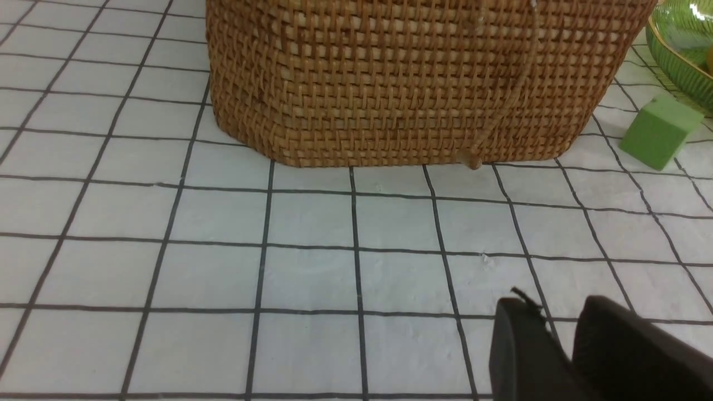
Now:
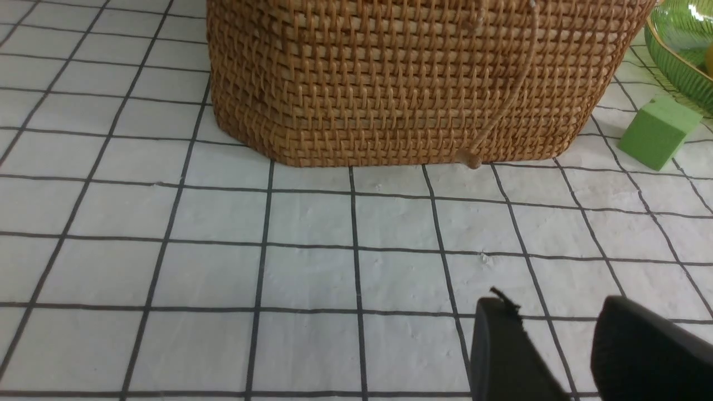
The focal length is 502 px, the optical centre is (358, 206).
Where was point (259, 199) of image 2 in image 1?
[260, 200]
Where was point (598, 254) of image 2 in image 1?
[600, 254]
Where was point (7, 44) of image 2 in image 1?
[6, 43]
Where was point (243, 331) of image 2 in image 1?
[243, 333]
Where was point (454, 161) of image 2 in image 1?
[455, 162]
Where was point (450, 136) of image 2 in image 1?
[451, 136]
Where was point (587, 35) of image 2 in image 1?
[588, 35]
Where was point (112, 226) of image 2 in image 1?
[112, 227]
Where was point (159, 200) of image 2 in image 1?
[159, 200]
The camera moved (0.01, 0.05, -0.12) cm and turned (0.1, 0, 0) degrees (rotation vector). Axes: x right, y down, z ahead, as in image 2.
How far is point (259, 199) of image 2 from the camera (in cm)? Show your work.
Same point in image 1: (260, 200)
Lens distortion: small
Corrected for the turn = (260, 200) rotated by (-0.1, 0, 0) degrees = (260, 201)
Disparity in y = 201 - 199 = 2 px, too small to triangulate
Estimated depth: about 27.8 cm
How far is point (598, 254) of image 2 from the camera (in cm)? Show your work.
Same point in image 1: (600, 254)
Lens distortion: small
Corrected for the turn = (600, 254) rotated by (-0.1, 0, 0) degrees = (600, 255)
Disparity in x = 600 - 598 = 2 px, too small to triangulate
Estimated depth: about 28.6 cm
